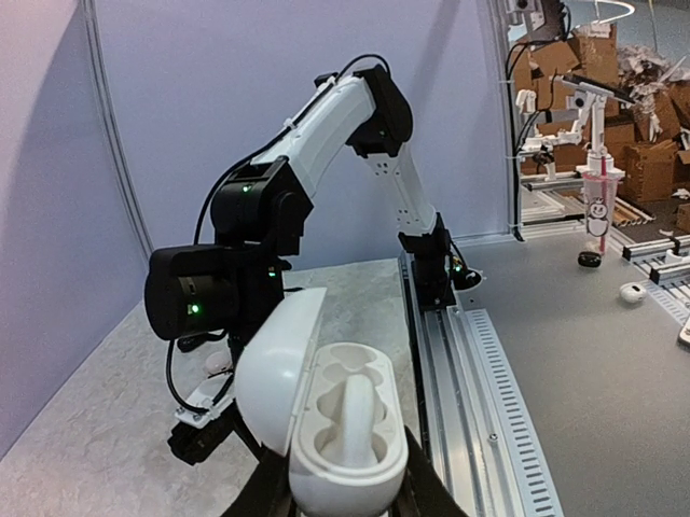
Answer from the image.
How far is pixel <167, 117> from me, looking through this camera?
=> 847 mm.
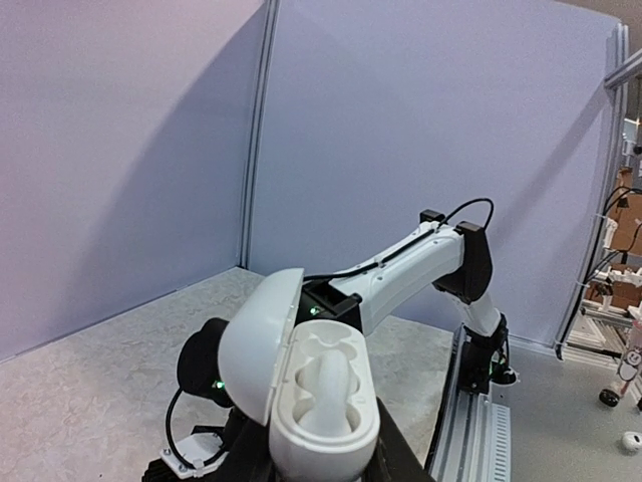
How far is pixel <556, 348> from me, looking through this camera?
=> 751 mm.
